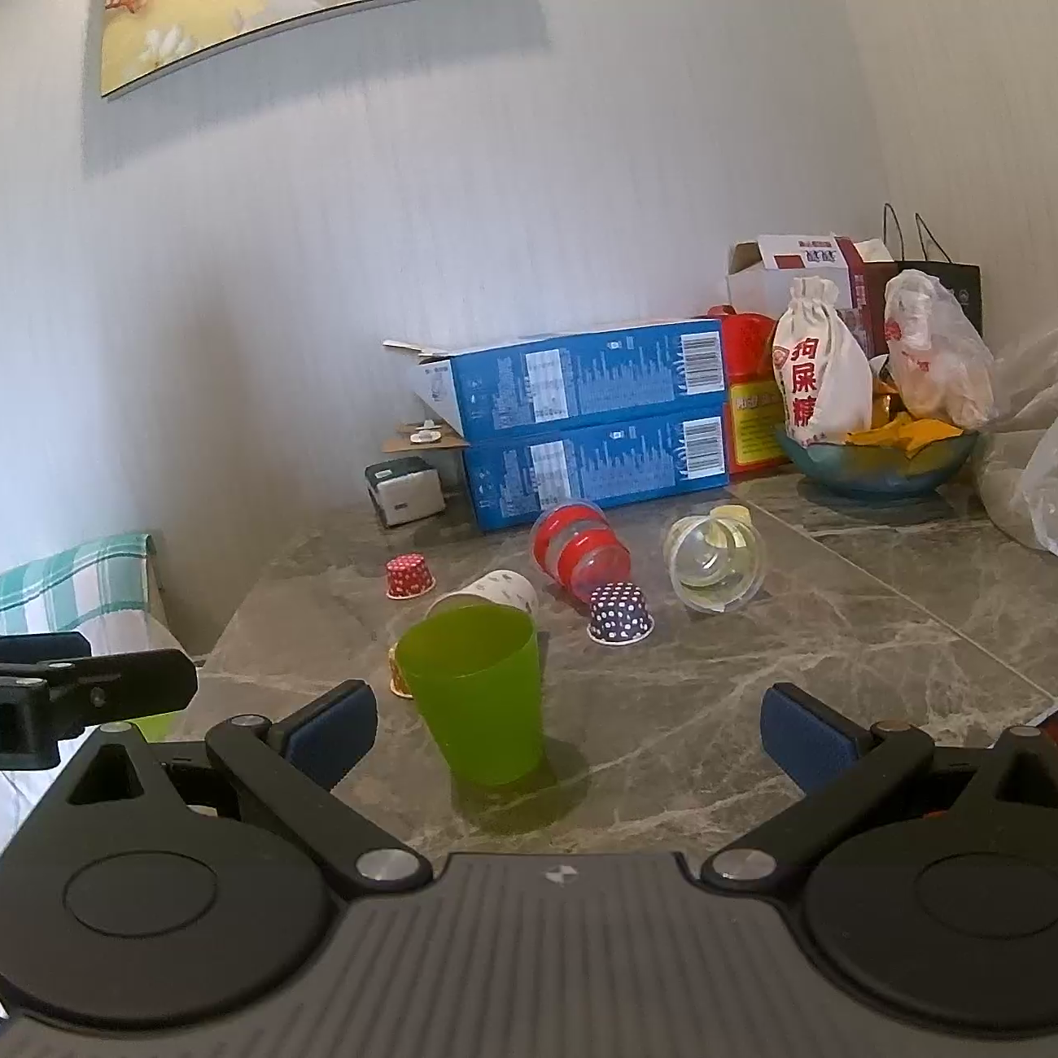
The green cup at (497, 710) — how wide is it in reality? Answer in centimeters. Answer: 6 centimeters
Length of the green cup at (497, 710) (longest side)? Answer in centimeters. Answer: 10 centimeters
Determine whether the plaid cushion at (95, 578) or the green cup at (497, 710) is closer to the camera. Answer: the green cup
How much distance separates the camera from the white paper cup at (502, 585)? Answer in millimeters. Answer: 423 millimeters
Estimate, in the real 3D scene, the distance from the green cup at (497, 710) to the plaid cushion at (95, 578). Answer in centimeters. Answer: 86 centimeters
